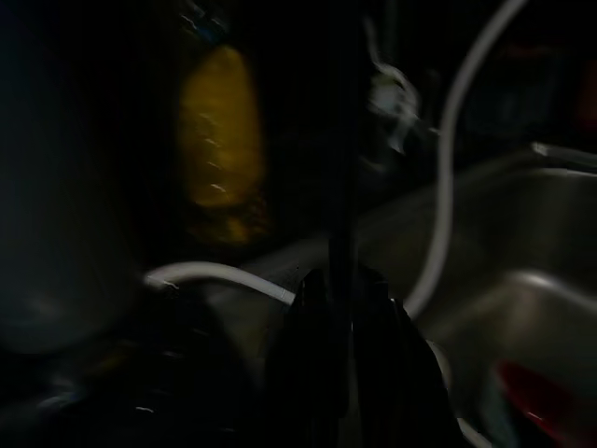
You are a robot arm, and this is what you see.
<question>Need to know the nearer one: pixel (409, 117) or pixel (540, 95).</question>
<answer>Pixel (409, 117).</answer>
<question>Camera-to-pixel (384, 221) range? A rough figure will do.</question>
<answer>About 404 mm.</answer>
<question>Is distance camera to pixel (42, 381) smaller than 450 mm? Reply YES or NO.</question>
<answer>YES.</answer>
<question>In this picture, how far from the camera is pixel (174, 279)? A rough figure will do.</question>
<answer>About 294 mm.</answer>
<question>i need the depth for pixel (93, 377)
A rough figure will do.</question>
<answer>About 218 mm.</answer>
<question>How far is pixel (42, 381) located from pixel (500, 172)? A rough figure will do.</question>
<answer>About 519 mm.</answer>
<question>Can you measure pixel (384, 221) to pixel (174, 279)? A rough figure will do.</question>
<answer>About 220 mm.</answer>
<question>Report the depth value at pixel (500, 172). A rough figure will do.</question>
<answer>About 500 mm.</answer>
